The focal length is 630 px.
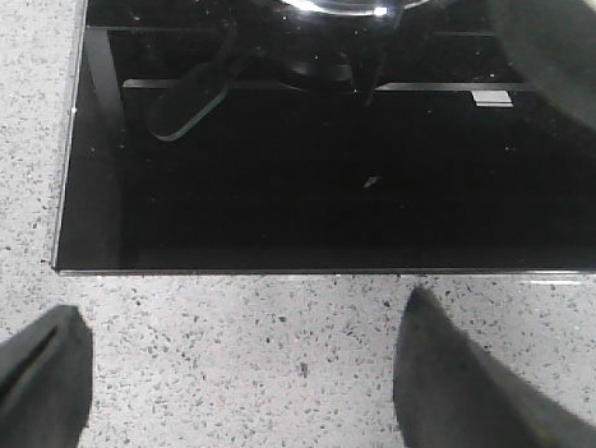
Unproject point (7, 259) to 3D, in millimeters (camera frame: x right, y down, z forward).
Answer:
(-130, 16, 275)

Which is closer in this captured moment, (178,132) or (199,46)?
(178,132)

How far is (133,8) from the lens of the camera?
34.3cm

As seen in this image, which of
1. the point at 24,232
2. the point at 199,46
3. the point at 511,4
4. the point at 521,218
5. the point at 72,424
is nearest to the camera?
the point at 72,424

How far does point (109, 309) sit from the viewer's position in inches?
10.64

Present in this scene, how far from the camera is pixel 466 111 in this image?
336 mm

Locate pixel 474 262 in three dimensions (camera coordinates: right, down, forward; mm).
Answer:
(81, 18, 298)

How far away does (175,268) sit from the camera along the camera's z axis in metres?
0.280

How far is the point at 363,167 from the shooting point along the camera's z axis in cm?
31.3

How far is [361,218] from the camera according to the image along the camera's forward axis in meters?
0.301

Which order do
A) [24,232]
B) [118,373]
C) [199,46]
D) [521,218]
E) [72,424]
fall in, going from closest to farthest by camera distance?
[72,424] < [118,373] < [24,232] < [521,218] < [199,46]

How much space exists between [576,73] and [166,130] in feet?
0.735

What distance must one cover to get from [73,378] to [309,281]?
0.188m

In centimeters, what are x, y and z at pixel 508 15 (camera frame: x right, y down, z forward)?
(12.0, -11.9, 36.9)

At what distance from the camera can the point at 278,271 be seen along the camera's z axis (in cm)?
28.6

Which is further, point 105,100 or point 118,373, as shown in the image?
point 105,100

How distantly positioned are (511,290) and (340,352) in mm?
87

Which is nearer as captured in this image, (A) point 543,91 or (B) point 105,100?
(B) point 105,100

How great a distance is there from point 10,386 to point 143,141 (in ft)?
0.772

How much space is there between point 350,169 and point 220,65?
90mm

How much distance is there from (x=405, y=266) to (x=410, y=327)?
0.177 meters

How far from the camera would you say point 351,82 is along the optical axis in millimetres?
336

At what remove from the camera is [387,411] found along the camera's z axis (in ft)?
0.875
